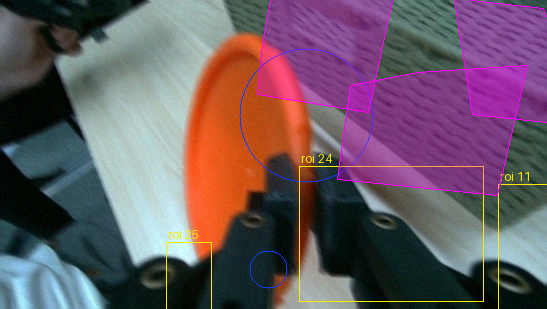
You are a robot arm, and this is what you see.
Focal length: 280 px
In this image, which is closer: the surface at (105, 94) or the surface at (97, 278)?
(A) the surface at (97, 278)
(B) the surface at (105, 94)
(A) the surface at (97, 278)
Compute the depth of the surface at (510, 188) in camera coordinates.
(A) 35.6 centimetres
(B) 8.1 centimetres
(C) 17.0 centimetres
(C) 17.0 centimetres
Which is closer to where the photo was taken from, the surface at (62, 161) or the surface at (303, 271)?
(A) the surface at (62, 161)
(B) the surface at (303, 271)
(B) the surface at (303, 271)
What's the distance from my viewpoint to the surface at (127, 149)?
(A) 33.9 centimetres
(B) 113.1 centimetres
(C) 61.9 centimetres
(A) 33.9 centimetres
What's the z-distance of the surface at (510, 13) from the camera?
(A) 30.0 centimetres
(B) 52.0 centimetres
(A) 30.0 centimetres
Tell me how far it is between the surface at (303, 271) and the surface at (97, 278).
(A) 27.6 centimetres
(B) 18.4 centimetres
(A) 27.6 centimetres
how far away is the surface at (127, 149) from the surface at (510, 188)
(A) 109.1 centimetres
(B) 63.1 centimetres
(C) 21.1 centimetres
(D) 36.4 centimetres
(D) 36.4 centimetres
